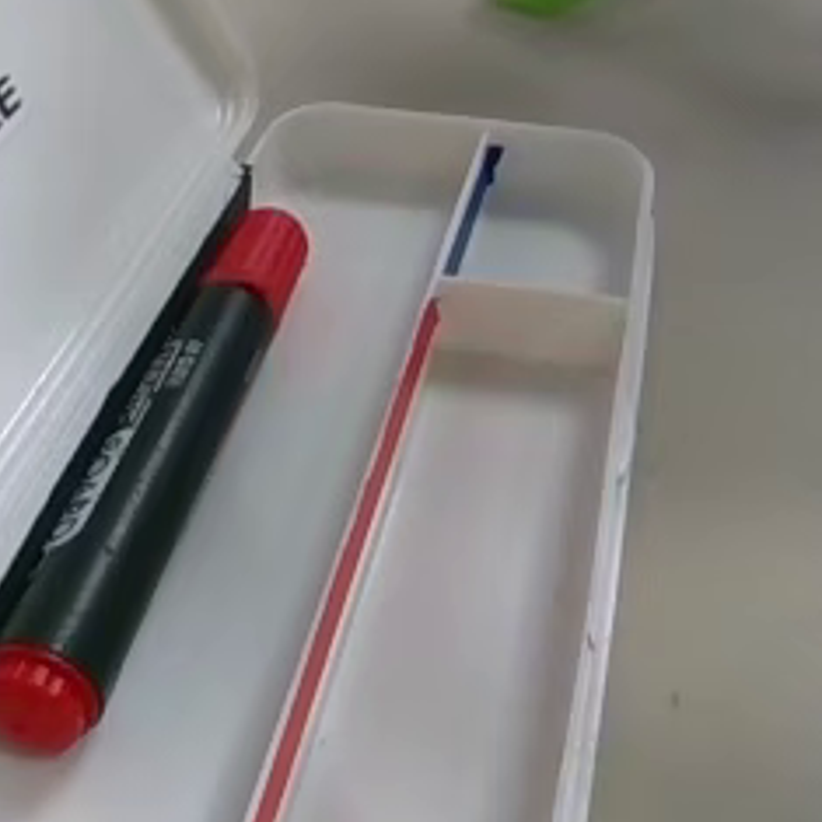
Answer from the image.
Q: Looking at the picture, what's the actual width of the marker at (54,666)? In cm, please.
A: 1.7 cm
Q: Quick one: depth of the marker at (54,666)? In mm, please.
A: 188 mm
